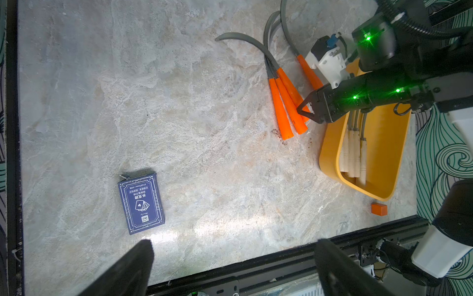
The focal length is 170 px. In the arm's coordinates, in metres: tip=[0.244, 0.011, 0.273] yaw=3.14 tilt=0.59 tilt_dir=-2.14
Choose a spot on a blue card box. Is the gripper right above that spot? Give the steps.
Blue card box: pixel (141, 202)
Spot straight below the gripper: (190, 179)
Error right in the picture ≈ -0.088 m
Error up in the picture ≈ -0.032 m
Picture right, in the arm's axes = (cos(yaw), sin(yaw)) = (cos(3.14), sin(3.14)) = (-1.000, 0.002)
Picture up, in the arm's axes = (-sin(yaw), cos(yaw)) = (-0.002, -1.000)
Move = error right · picture right + error up · picture up = -0.088 · (-1.000, 0.002) + (-0.032) · (-0.002, -1.000) = (0.088, 0.032) m
Goal = tip + move = (0.244, 0.011) + (0.088, 0.032) = (0.332, 0.043) m
Length of the move = √(0.088² + 0.032²) = 0.094 m
Lined up (within 0.02 m)? 0.094 ≥ 0.02, so no
